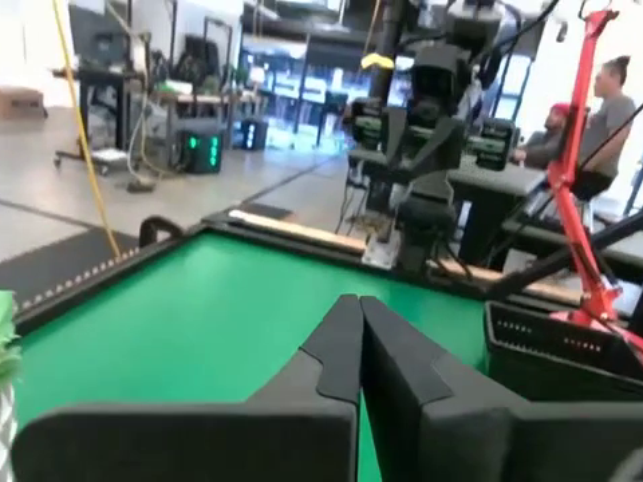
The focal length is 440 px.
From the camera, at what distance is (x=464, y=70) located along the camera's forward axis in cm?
45.1

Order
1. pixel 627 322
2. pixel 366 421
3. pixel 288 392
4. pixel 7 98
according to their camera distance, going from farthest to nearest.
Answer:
pixel 7 98
pixel 627 322
pixel 366 421
pixel 288 392

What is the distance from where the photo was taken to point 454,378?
65mm

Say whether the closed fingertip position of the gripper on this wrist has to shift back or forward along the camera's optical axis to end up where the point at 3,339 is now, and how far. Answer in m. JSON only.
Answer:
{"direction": "forward", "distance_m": 0.070}

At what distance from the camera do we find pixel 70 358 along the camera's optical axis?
0.398m

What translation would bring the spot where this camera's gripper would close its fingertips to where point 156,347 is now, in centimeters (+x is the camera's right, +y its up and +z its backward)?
(-17.7, -8.8, -32.7)

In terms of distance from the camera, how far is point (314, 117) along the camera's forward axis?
564.1 centimetres

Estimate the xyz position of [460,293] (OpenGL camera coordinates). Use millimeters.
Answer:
(225, -86, -705)

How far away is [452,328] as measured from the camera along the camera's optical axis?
0.593m

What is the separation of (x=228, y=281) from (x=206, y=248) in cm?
12.3

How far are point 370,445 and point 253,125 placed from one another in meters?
5.610

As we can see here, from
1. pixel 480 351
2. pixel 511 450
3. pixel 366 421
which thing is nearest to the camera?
pixel 511 450

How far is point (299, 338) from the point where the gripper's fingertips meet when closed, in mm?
405

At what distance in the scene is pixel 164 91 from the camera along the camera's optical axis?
4510 mm

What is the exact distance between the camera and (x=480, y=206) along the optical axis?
102.5 cm

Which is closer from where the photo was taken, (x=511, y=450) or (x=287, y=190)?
(x=511, y=450)

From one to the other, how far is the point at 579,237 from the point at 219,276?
51.4 centimetres

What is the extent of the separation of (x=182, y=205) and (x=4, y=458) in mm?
3769

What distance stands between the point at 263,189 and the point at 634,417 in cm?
478.9

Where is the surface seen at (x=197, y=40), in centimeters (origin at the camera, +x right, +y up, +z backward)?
(-141.6, 228.4, -491.8)

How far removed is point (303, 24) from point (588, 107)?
5.258 m

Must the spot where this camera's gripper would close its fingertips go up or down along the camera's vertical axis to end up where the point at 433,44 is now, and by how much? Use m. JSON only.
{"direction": "up", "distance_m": 0.228}

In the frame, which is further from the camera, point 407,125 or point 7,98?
point 7,98

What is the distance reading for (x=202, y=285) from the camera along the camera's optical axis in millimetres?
582

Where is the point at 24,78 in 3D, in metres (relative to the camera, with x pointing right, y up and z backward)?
(-3.698, 2.027, -5.306)

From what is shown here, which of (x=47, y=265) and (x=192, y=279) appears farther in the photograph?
(x=47, y=265)

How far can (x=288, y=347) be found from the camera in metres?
0.480
